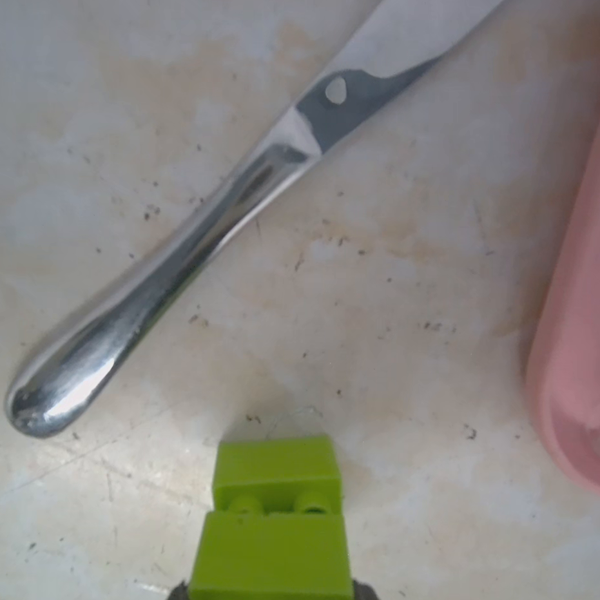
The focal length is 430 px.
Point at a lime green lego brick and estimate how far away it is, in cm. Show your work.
Pixel: (278, 470)
Edge pixels: (214, 475), (339, 475)
Size in the image = 339 - 214 = 125 px
True size ≈ 3.1 cm
Depth = focal length * true size / size in the image = 430 * 3.1 / 125 = 10.7 cm
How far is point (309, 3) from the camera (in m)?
0.09
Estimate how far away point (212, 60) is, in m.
0.09
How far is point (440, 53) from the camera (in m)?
0.09
